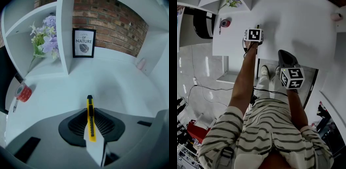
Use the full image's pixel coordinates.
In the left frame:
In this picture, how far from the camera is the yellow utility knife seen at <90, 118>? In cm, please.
10.0 cm

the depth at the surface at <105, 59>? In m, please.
0.344 m

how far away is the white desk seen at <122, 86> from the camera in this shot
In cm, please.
18.3 cm

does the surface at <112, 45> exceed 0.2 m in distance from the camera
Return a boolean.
True

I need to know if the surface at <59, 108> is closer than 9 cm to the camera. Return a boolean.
False

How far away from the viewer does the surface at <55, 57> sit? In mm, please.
172 mm

